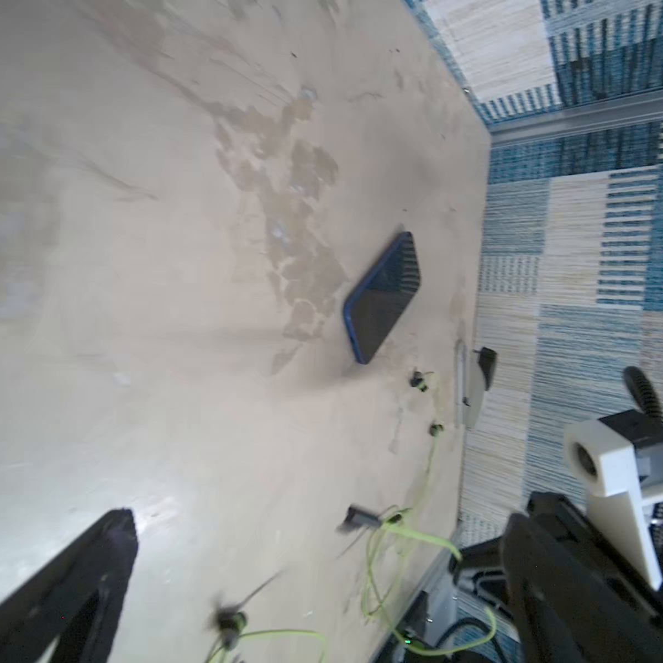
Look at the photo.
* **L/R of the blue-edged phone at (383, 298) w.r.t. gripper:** right
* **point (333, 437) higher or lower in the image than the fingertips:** higher
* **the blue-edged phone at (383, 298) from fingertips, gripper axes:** right: 5.9 cm, down: 6.2 cm and forward: 28.3 cm
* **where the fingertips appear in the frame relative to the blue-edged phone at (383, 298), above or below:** below
